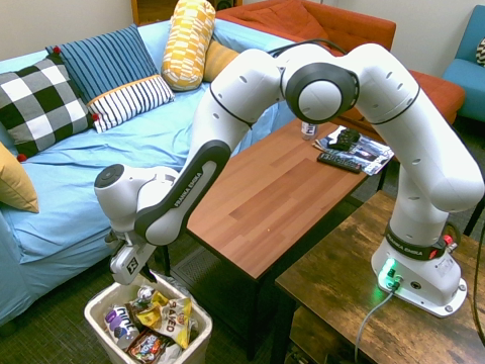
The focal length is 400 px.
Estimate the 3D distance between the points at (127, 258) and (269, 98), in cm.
46.6
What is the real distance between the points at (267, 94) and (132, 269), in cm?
49.7
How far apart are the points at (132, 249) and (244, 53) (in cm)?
49.2
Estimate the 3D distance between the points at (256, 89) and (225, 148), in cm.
11.8
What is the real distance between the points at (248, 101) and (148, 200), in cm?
27.5
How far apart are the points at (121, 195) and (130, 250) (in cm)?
15.1
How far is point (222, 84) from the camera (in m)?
0.727
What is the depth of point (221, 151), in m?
0.728
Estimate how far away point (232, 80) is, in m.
0.716
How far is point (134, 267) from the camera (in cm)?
91.0
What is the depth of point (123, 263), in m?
0.872
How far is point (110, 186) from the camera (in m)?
0.796
